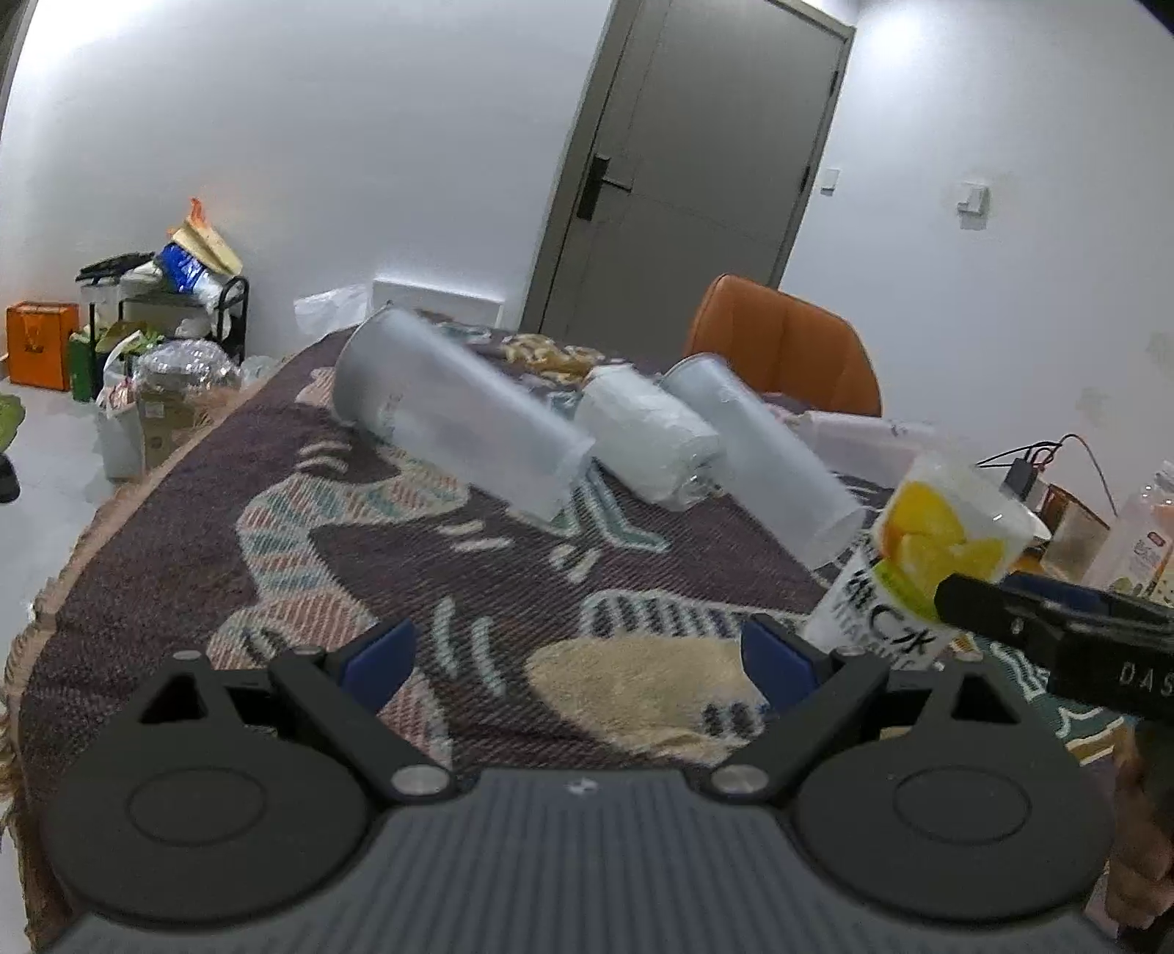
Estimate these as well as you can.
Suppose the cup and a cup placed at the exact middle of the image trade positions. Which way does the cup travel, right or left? right
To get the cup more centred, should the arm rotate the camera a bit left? no
